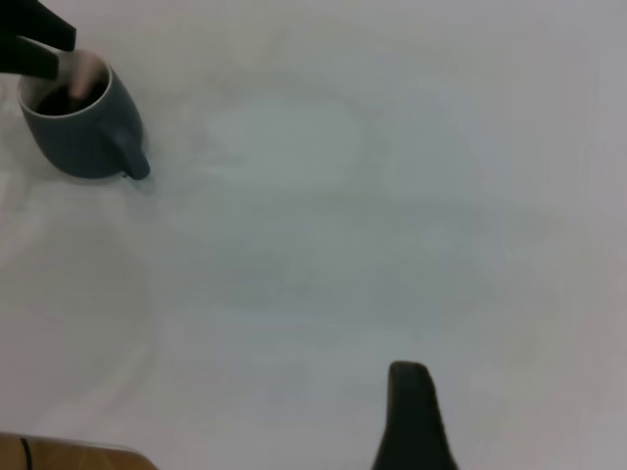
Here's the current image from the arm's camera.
Input: Give the pixel coordinates of the cup.
Output: (83, 137)
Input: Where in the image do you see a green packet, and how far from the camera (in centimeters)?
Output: Not in view
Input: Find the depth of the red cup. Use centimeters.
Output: No red cup visible
